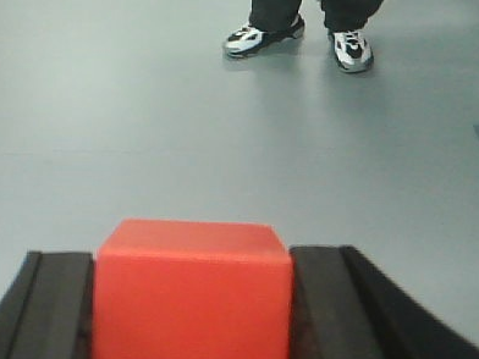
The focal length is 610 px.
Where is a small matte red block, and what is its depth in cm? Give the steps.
Position in the image: (191, 324)
Opposite edges: (94, 328), (288, 336)
Apparent size = sqrt((288 - 94)**2 + (336 - 328)**2) = 194 px
Real size ~ 3.3 cm
Depth = focal length * real size / apparent size = 610 * 3.3 / 194 = 10.4 cm
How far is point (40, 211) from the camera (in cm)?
146.6
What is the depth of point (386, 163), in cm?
144.8
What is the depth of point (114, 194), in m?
1.479
